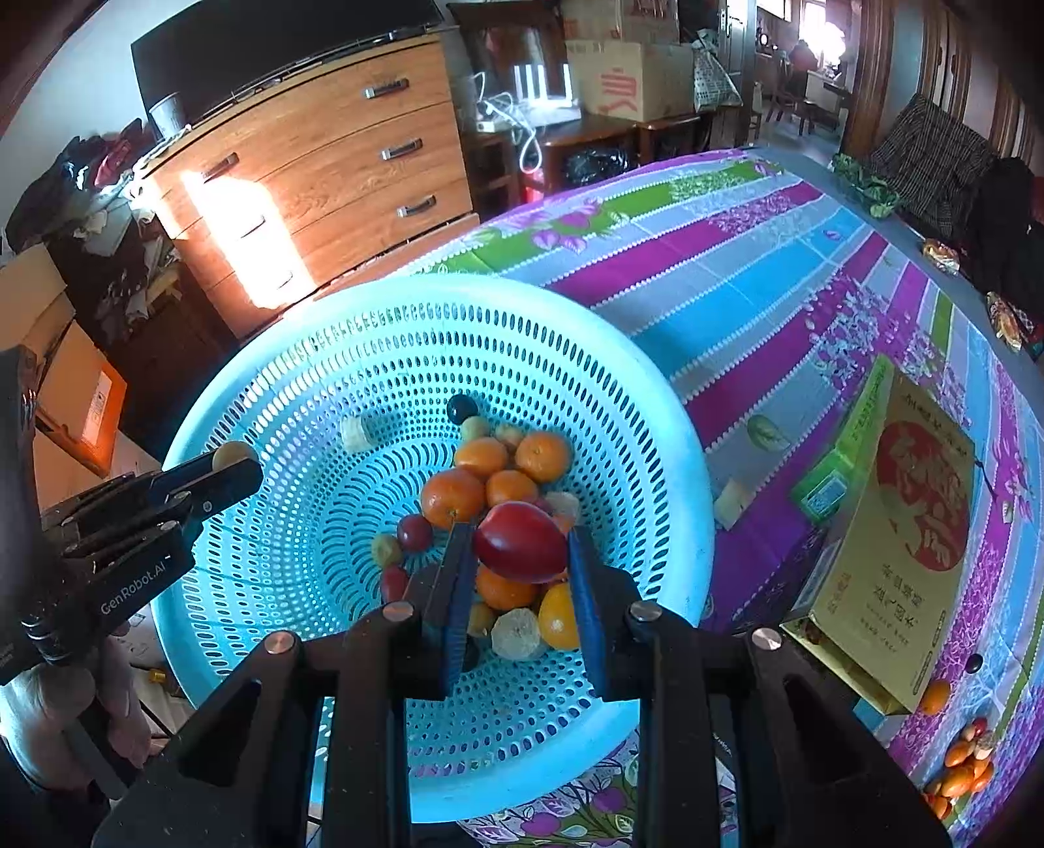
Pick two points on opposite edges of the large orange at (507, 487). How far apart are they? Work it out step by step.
True size ≈ 3.5 cm
Edge pixels: (485, 490), (535, 484)
Apparent size = √((535 − 485)² + (490 − 484)²) = 50 px
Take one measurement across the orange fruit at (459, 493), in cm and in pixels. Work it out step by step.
True size ≈ 4.5 cm
Edge pixels: (421, 510), (481, 485)
Apparent size = √((481 − 421)² + (510 − 485)²) = 65 px
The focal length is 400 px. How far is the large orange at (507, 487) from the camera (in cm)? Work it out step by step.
Depth = focal length × true size / apparent size = 400 × 3.5 / 50 = 28.0 cm
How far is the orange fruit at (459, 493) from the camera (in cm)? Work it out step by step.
Depth = focal length × true size / apparent size = 400 × 4.5 / 65 = 27.7 cm
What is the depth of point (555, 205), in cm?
51.0
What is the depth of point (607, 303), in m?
0.400
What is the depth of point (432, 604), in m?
0.082
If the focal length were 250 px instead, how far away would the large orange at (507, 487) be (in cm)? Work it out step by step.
Depth = focal length × true size / apparent size = 250 × 3.5 / 50 = 17.5 cm
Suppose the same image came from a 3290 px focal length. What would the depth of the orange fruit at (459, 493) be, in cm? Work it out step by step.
Depth = focal length × true size / apparent size = 3290 × 4.5 / 65 = 227.8 cm
